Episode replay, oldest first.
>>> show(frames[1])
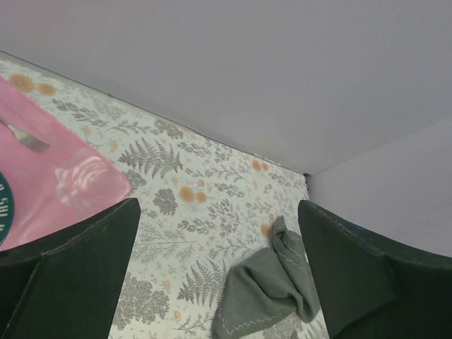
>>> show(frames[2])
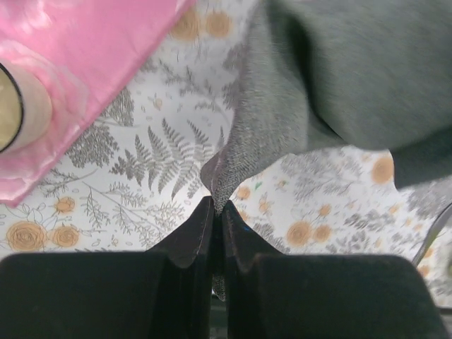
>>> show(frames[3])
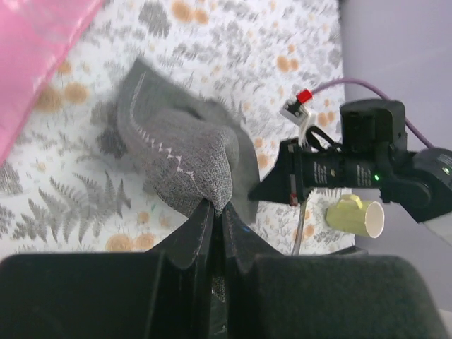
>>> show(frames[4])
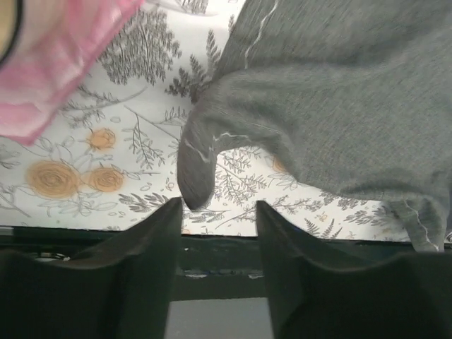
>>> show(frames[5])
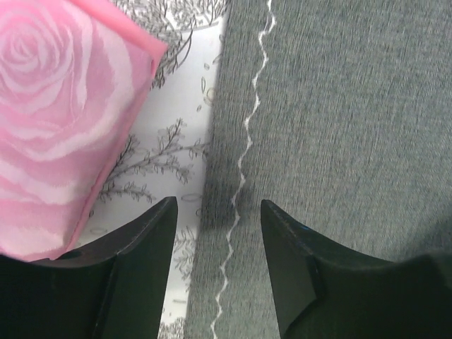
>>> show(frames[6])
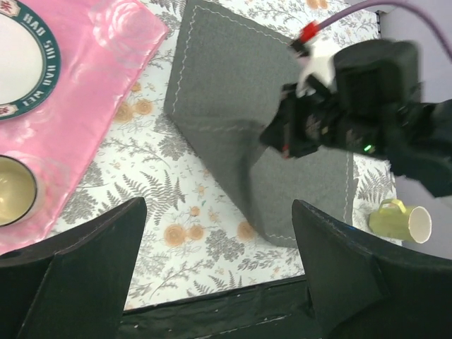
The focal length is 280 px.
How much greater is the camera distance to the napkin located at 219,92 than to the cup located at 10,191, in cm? I'd say 17.0 centimeters.
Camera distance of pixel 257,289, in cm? Somewhere near 55.8 centimeters.
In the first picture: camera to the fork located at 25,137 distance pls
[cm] About 46.7 centimeters.
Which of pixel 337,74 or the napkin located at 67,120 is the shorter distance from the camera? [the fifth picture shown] The napkin located at 67,120.
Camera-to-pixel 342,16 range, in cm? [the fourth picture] Pixel 342,16 sits about 20.8 centimeters away.
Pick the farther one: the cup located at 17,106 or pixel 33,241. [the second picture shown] The farther one is pixel 33,241.
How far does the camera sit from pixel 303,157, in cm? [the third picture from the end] Maybe 28.0 centimeters.
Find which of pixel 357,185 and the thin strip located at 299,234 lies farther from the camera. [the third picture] Probably the thin strip located at 299,234.
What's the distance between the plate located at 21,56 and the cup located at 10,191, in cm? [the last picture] It comes to 20.6 centimeters.
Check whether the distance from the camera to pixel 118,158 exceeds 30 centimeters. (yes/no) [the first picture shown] yes
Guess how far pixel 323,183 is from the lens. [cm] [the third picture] 39.0 centimeters, roughly.
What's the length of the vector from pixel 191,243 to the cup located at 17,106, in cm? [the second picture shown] They're about 20.8 centimeters apart.
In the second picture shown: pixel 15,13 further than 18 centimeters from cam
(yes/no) yes
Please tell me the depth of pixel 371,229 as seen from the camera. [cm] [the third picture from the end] Roughly 38.8 centimeters.
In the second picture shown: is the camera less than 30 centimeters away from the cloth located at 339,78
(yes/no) yes
